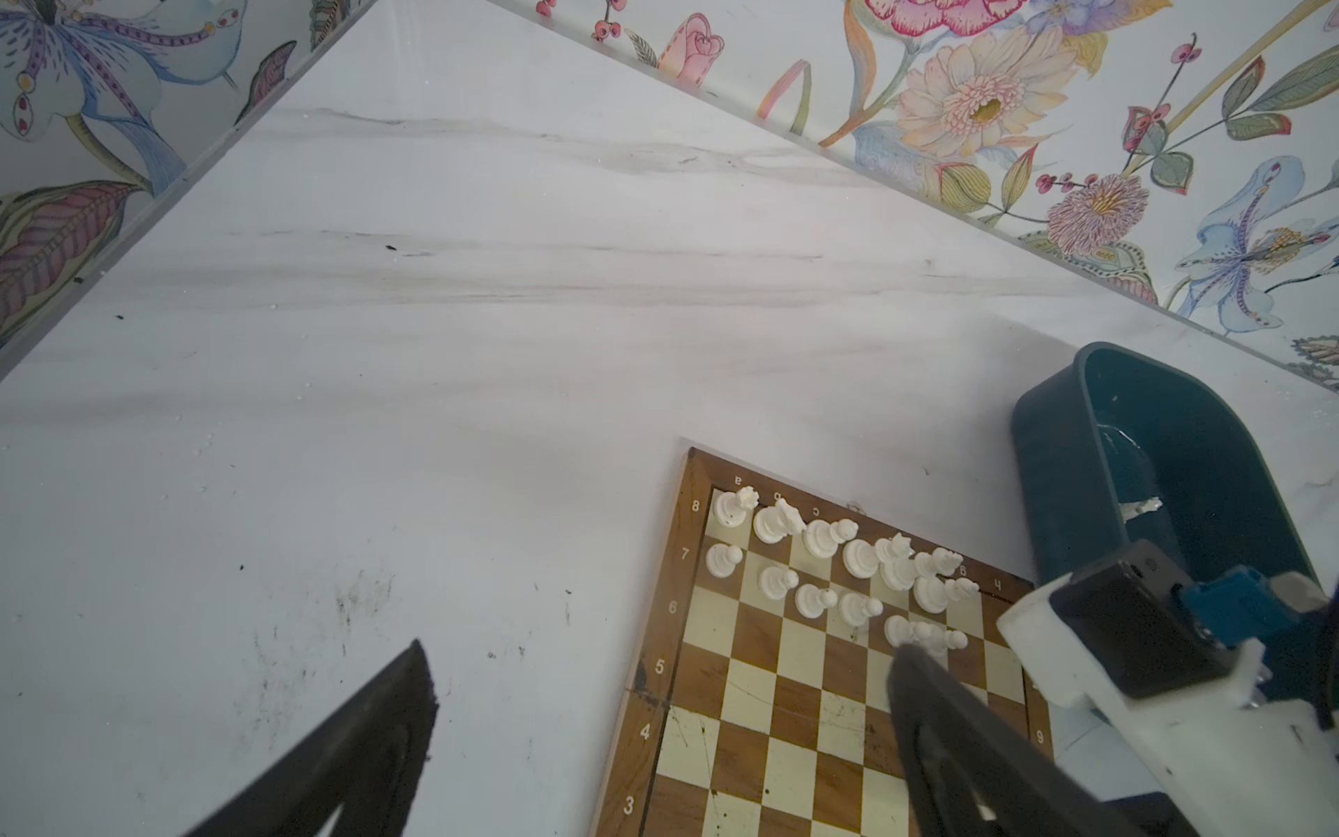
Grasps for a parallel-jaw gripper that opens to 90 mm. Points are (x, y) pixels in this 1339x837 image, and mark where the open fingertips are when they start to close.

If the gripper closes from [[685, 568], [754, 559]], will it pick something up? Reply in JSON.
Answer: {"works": true}

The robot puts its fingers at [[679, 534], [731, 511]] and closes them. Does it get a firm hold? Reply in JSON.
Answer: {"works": false, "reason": "misses"}

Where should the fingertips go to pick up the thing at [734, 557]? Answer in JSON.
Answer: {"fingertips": [[695, 548], [746, 572]]}

